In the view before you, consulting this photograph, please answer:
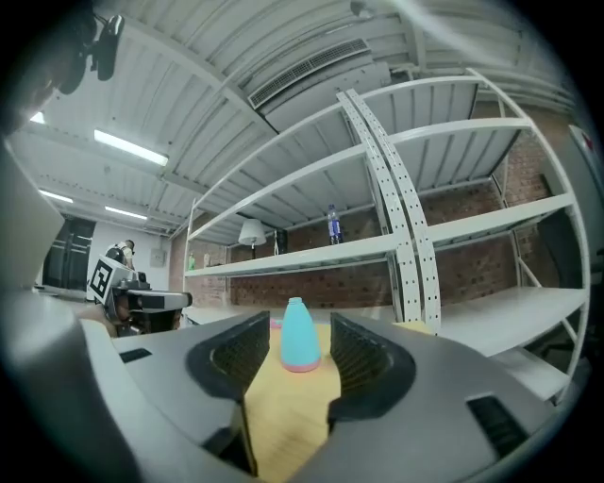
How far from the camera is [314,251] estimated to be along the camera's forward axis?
0.552m

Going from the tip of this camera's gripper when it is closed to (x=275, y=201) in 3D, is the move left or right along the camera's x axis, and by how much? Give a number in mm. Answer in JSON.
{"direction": "left", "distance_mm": 152}

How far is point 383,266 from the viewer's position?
95.1 cm

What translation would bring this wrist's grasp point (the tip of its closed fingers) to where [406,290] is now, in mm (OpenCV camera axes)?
(336, 92, 256)

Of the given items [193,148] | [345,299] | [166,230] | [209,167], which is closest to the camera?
[345,299]

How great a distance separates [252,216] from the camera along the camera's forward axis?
1133 mm

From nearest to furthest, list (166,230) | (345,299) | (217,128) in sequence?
(345,299) → (217,128) → (166,230)

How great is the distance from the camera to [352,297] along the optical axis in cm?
103.2

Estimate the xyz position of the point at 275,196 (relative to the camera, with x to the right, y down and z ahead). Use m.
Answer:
(-0.149, -0.299, 0.899)

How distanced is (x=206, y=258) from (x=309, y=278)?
3.188 feet

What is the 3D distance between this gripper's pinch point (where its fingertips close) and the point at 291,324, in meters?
0.177

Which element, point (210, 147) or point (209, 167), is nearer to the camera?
point (210, 147)

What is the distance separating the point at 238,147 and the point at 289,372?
256.3cm

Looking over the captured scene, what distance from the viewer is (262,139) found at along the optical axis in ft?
5.897

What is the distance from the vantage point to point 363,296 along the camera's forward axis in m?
0.988

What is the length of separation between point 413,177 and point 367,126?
0.431 meters

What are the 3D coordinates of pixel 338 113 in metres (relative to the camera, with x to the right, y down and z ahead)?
(0.248, -0.796, 0.687)

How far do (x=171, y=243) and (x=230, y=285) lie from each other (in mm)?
4829

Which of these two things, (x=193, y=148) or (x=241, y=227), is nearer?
(x=241, y=227)

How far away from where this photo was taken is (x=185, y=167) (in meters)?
2.017

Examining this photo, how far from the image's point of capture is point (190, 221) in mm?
1527

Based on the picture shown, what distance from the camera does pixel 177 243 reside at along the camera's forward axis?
388.4 centimetres

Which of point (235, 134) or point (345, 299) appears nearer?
point (345, 299)

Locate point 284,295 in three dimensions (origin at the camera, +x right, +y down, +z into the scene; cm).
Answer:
(-13.5, 53.2, 137.4)

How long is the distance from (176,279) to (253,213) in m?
4.383

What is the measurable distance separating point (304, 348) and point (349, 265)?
2.977 feet

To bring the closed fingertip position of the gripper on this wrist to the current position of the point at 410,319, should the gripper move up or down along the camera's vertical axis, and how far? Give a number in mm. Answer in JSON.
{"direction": "down", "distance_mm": 183}
